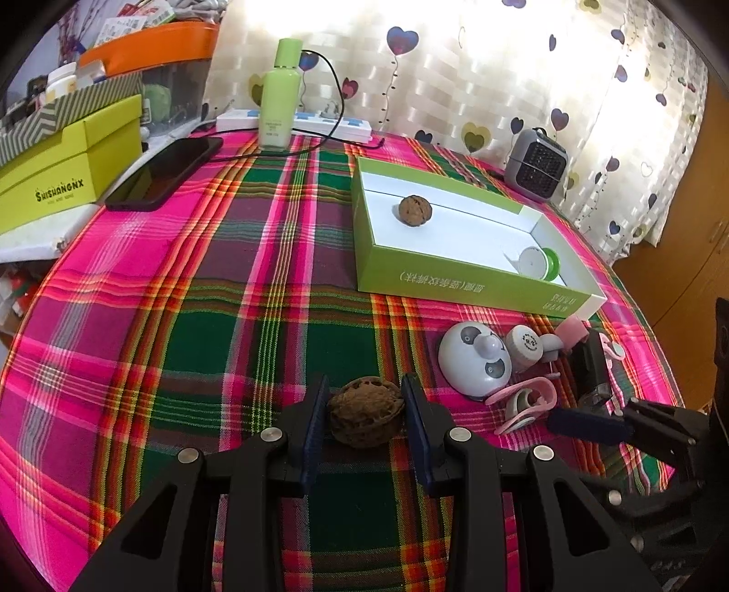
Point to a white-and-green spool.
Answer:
(538, 263)

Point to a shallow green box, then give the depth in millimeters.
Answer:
[455,279], 165 millimeters

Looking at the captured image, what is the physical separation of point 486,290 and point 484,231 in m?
0.129

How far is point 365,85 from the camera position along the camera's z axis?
0.424 m

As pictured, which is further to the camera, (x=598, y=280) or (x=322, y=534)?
(x=598, y=280)

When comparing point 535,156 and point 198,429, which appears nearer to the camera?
point 198,429

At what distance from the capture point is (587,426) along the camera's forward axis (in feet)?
0.375

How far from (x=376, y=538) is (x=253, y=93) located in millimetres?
652

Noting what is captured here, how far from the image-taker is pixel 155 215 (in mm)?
177

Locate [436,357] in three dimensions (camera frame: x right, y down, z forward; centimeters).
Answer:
(4.1, 2.7, 15.3)

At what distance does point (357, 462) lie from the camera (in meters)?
0.108

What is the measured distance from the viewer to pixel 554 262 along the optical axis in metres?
0.208

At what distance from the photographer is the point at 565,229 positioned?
15.73 inches

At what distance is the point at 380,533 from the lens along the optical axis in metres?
0.088

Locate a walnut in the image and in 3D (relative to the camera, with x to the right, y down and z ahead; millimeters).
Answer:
(414, 210), at (42, -83, 222)

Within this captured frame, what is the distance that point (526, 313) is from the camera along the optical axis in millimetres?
199

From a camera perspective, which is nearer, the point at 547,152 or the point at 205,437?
the point at 205,437

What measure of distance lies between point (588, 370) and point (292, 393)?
7.68 inches

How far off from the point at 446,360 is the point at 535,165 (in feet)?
1.536

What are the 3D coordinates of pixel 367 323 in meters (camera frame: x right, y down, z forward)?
(0.002, 0.008, 0.157)
